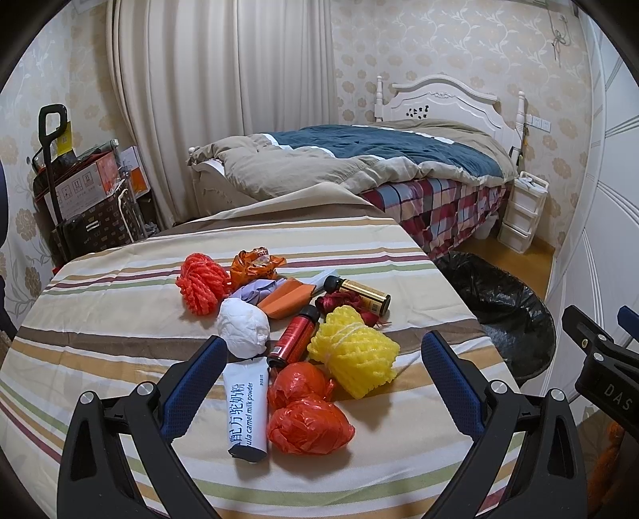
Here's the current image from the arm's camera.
What depth would a depth sensor at the camera report for the point at x=431, y=442? Answer in cm.
Answer:
~13.3 cm.
Relative to the camera, is the point at x=385, y=338 nearer than the point at x=479, y=194?
Answer:
Yes.
Could you tell me how far apart the point at x=431, y=442 and the point at x=372, y=261 really are? Answer in cm.
Answer:
~22.7 cm.
How far off is the point at x=372, y=261 from whoever took this picture? Answer in cm.
Answer:
~31.4 cm.
What's farther from the viewpoint: the point at x=298, y=68 or the point at x=301, y=229?
Answer:
The point at x=298, y=68.
The point at x=246, y=76 — depth? Answer in cm.
Answer:
~145.1 cm.
